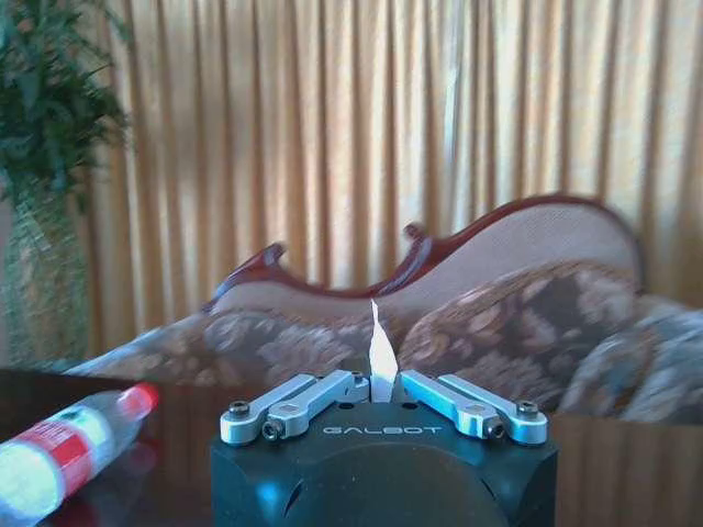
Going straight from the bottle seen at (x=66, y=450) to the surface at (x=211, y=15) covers 8.1ft.
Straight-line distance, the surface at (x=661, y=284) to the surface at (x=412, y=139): 4.5ft.
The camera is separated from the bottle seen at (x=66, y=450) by 1.1ft.
